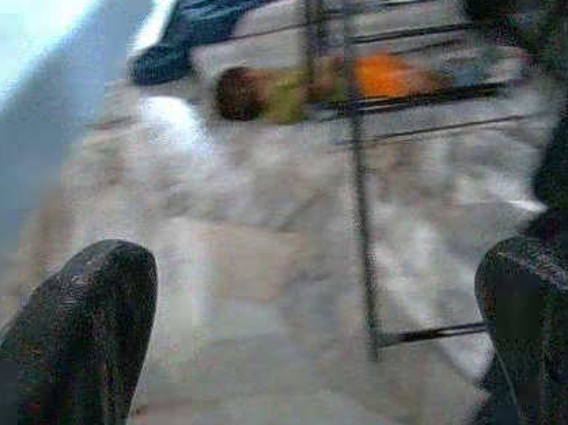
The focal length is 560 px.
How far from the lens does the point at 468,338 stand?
0.93 metres

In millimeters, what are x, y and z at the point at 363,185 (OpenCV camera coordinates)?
(115, -39, 804)

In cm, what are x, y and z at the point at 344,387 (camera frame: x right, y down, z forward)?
(9.8, 28.4, 88.8)

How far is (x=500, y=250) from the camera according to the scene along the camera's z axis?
0.10 m

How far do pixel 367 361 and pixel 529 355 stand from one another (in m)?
0.86

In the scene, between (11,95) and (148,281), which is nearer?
(148,281)

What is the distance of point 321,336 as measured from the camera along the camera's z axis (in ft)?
3.15

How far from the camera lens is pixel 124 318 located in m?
0.09

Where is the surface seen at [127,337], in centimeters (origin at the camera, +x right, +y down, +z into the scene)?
(-2.5, 2.0, 8.7)

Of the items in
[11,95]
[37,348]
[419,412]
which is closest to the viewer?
[37,348]

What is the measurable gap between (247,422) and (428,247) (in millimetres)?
493

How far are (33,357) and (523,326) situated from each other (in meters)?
0.07

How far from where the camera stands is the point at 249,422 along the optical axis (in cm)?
86.3

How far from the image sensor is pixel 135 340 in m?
0.09

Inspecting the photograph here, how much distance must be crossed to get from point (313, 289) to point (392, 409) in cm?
27.5

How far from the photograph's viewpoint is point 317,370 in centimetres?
91.5

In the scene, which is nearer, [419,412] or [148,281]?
[148,281]

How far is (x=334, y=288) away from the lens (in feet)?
3.42

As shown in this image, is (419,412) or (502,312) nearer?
(502,312)

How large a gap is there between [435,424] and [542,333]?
0.83 meters

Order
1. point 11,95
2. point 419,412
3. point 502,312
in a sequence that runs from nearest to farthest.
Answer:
point 502,312, point 11,95, point 419,412

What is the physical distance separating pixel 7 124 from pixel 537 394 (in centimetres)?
21.1

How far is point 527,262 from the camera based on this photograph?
86 millimetres
